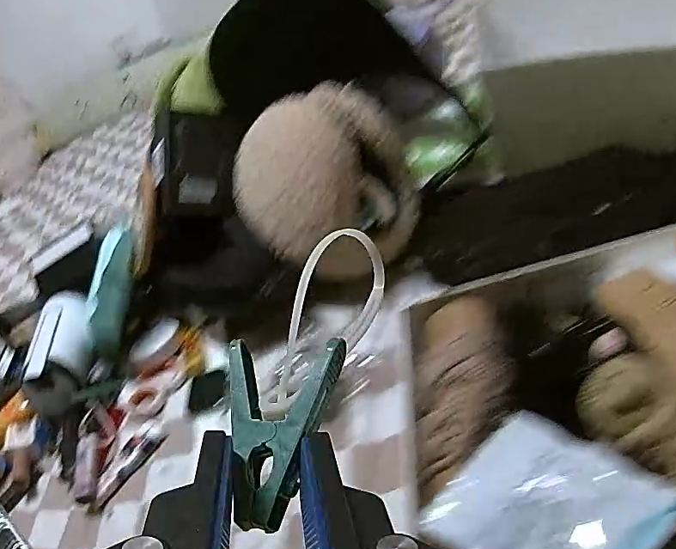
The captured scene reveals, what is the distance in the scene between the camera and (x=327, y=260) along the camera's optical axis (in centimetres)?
40.4

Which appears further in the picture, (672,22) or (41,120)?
(41,120)

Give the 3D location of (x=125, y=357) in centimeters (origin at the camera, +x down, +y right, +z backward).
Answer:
(7.7, -19.6, -46.0)

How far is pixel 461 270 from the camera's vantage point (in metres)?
0.372

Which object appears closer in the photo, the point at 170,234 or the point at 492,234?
the point at 492,234

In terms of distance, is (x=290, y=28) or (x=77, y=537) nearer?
(x=77, y=537)

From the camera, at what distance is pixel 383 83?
489 mm

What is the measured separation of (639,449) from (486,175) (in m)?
0.313

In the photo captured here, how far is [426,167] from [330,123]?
0.408 feet

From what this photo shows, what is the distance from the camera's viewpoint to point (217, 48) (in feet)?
1.347

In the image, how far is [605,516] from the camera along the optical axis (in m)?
0.165

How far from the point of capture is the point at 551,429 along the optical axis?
21.1 centimetres

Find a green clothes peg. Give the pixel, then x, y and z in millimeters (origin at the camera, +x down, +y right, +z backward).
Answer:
(276,430), at (37, -14, -121)

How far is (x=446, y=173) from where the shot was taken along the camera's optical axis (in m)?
0.457

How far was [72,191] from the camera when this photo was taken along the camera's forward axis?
2.994 feet

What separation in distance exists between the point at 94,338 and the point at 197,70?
29.2cm

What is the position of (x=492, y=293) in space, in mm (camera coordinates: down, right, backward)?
(11, 96, -321)

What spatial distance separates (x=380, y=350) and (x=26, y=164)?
111.2 cm
